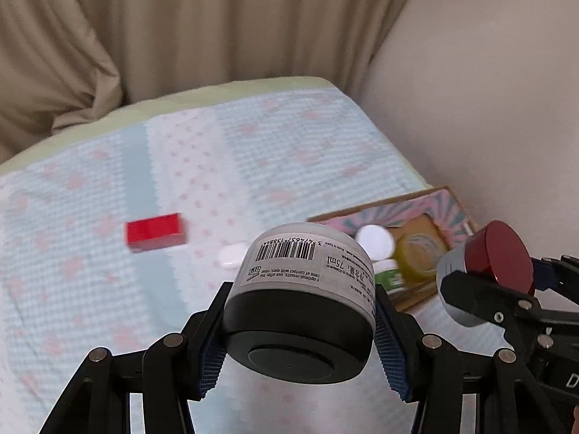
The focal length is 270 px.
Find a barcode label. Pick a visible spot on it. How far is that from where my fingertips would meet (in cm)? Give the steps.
Where the fingertips would meet: at (302, 292), depth ≈ 13.1 cm
Barcode label: at (304, 285), depth ≈ 7.4 cm
Ahead = object depth - fingertip depth = 7.4 - 13.1 = -5.7 cm
Right of the fingertips ≈ 0.0 cm
Down from the fingertips ≈ -1.7 cm
Straight-line distance = sqrt(ahead^2 + right^2 + down^2) = sqrt((-5.7)^2 + 0.0^2 + (-1.7)^2) = 5.9 cm
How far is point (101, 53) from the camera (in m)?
0.413
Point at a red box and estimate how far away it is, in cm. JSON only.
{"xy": [155, 233], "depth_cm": 39.1}
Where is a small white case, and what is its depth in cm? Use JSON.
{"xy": [233, 257], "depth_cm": 42.7}
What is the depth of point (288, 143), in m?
0.594
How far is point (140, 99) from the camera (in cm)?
62.9
